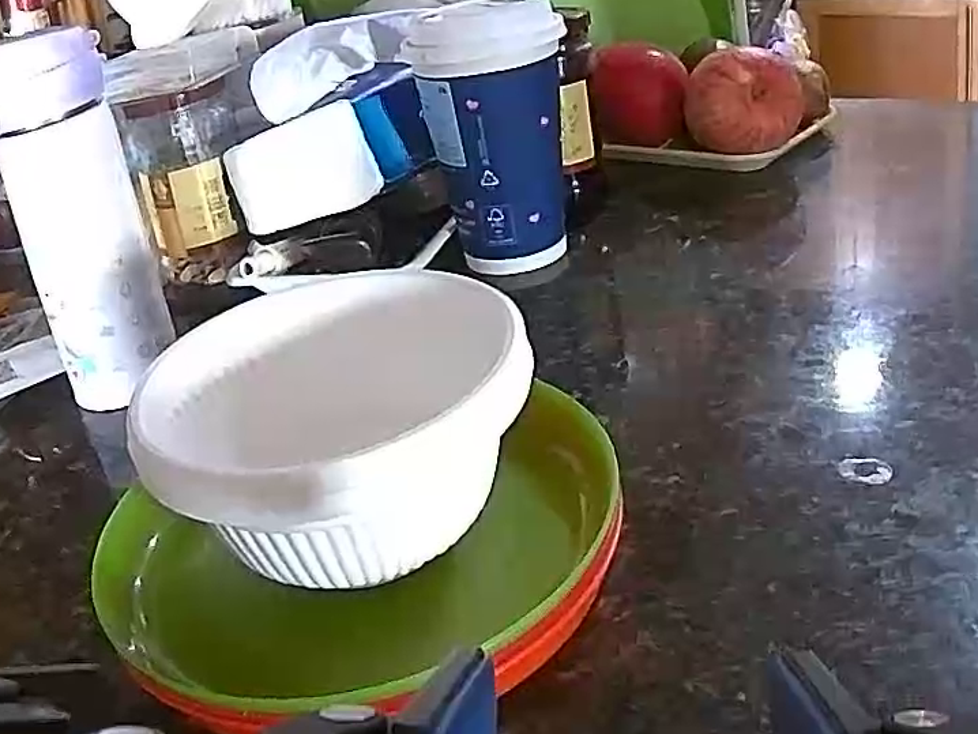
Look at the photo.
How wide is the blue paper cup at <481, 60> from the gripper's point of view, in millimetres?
Approximately 70 millimetres

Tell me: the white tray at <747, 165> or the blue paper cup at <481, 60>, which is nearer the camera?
The blue paper cup

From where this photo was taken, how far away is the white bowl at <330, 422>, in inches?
Approximately 13.5 inches

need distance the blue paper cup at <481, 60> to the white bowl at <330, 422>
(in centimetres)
Approximately 24.4 centimetres

